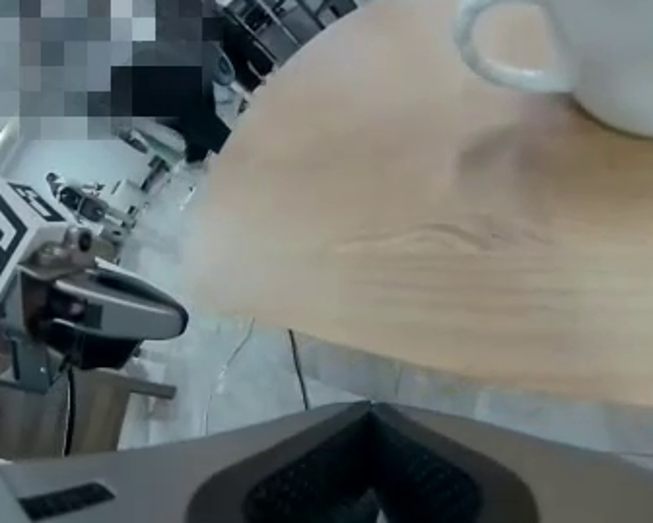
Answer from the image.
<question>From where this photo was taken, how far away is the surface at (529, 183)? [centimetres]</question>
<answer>In this image, the depth of the surface at (529, 183) is roughly 11.5 cm.</answer>
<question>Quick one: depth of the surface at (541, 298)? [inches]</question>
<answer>The surface at (541, 298) lies at roughly 3.8 in from the camera.</answer>
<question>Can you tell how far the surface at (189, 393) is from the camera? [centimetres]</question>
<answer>From where the picture was taken, the surface at (189, 393) is about 120.4 cm away.</answer>
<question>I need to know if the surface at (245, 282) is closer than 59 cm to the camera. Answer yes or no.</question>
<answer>Yes.</answer>
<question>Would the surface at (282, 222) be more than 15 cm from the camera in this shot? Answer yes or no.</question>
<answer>Yes.</answer>
